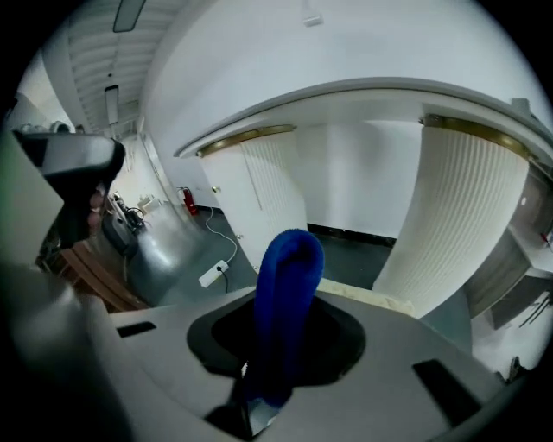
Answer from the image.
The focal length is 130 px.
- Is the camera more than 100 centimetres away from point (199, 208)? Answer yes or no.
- yes
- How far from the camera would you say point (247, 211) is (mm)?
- 450 millimetres
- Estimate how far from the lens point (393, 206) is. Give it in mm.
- 559 millimetres
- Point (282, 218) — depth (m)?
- 0.492 metres
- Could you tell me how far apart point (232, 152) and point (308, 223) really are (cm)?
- 74.6 centimetres
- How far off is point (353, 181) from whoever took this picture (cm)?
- 61.9 centimetres
